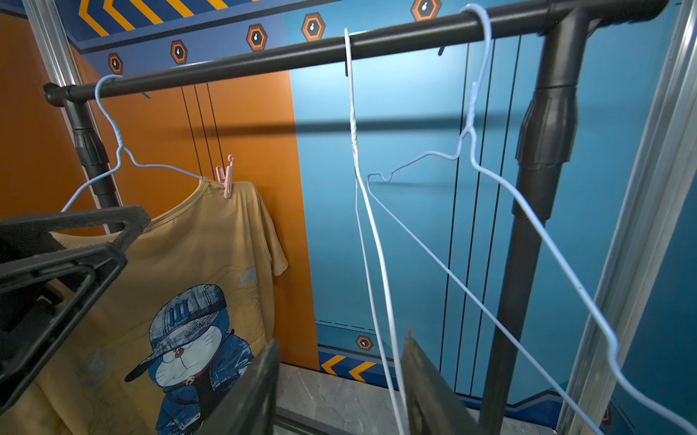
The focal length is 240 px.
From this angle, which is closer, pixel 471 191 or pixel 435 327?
pixel 471 191

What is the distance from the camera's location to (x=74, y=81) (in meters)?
0.621

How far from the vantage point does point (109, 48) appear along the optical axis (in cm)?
58.1

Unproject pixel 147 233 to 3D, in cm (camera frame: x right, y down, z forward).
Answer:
(-28.1, 2.9, 35.3)

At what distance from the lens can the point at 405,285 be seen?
0.561m

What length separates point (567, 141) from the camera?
173 mm

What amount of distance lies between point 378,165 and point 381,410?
549 millimetres

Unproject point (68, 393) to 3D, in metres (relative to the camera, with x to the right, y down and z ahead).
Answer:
(-0.314, 0.194, 0.280)

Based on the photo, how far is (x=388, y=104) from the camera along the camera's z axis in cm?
45.6

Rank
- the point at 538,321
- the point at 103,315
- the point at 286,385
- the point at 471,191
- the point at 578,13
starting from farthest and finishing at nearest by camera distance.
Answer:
1. the point at 286,385
2. the point at 538,321
3. the point at 471,191
4. the point at 103,315
5. the point at 578,13

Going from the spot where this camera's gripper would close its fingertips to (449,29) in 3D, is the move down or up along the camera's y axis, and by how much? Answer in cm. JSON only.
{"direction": "up", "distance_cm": 17.6}

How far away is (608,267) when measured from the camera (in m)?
0.431

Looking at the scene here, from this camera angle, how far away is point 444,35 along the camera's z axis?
183 millimetres

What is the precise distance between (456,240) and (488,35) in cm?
40.0

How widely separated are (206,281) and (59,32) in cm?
70.1

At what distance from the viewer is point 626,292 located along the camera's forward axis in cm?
41.0

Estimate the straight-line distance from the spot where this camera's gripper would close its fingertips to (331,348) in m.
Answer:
0.662

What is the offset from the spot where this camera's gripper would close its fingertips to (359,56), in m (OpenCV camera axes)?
(0.016, -0.176, 0.116)

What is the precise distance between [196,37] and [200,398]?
0.681 meters

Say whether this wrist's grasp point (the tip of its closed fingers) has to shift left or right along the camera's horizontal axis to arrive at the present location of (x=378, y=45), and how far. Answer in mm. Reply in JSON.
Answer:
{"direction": "right", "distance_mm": 30}

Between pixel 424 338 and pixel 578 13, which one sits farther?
pixel 424 338

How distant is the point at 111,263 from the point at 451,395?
0.171 m

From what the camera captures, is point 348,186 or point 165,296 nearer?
point 165,296

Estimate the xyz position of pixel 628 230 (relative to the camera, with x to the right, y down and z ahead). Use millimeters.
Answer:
(470, 29, 398)

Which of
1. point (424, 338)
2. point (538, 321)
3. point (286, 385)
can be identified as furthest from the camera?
point (286, 385)

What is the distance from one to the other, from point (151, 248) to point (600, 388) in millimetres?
826

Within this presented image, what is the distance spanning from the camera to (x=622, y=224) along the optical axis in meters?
0.407
